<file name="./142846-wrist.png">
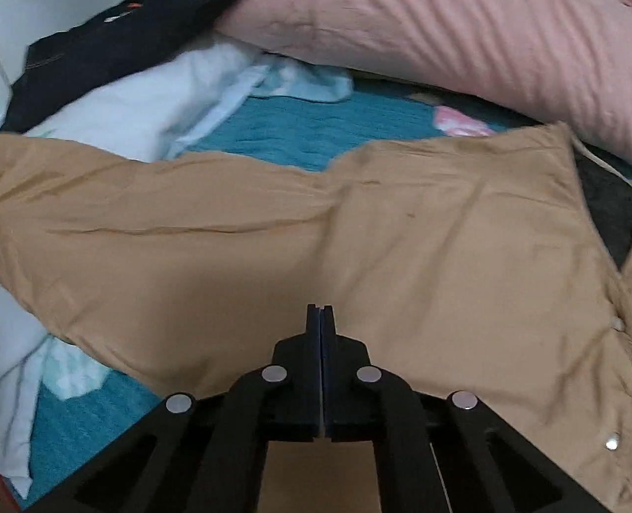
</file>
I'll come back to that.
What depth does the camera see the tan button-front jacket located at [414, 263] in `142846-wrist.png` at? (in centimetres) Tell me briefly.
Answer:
Maybe 15.8 centimeters.
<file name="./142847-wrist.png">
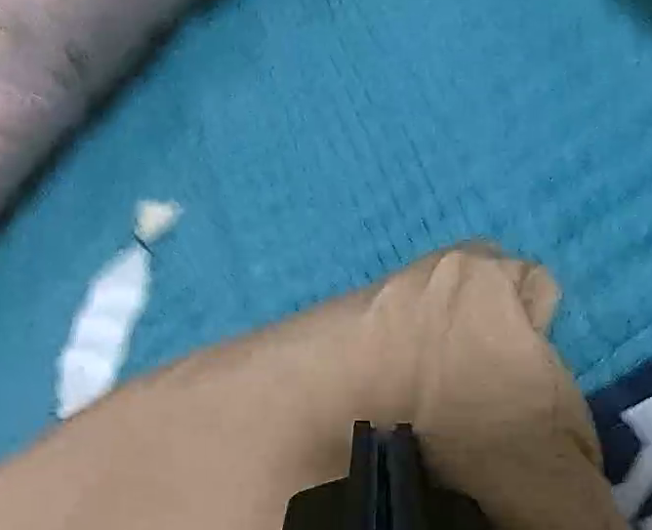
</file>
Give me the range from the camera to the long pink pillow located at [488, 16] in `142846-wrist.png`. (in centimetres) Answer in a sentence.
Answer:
The long pink pillow located at [488, 16] in `142846-wrist.png` sits about 17.3 centimeters away.
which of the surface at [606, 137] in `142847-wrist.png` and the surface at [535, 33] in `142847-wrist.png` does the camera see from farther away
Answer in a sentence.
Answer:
That's the surface at [535, 33] in `142847-wrist.png`.
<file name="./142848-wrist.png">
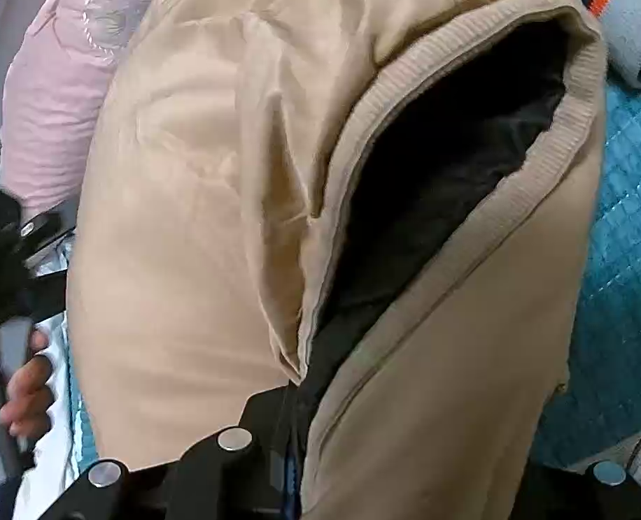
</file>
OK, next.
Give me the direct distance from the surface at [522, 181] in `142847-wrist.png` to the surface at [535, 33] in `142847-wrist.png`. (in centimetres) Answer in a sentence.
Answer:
They're about 7.7 centimeters apart.
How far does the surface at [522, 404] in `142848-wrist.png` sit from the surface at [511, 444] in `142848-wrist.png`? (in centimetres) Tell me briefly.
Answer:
Looks like 0.7 centimeters.
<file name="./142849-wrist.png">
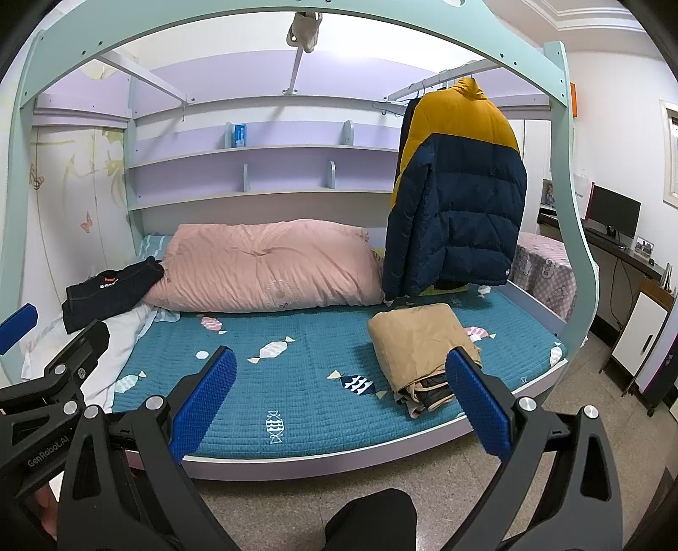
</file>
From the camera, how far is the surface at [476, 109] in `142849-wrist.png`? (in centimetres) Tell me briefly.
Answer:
Roughly 67.1 centimeters from the viewpoint.
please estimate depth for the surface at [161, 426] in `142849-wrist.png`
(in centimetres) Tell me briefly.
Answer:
Somewhere near 6.1 centimeters.
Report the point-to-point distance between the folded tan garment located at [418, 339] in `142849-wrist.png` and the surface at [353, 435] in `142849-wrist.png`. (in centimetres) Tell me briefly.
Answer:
roughly 29.1 centimeters
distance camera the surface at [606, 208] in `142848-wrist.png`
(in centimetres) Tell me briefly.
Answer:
14.8 centimeters from the camera.
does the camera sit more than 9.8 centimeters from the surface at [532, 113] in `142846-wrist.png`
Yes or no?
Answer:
Yes.
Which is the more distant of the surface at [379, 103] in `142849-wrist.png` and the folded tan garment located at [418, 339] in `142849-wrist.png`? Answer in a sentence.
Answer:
The surface at [379, 103] in `142849-wrist.png` is deeper.
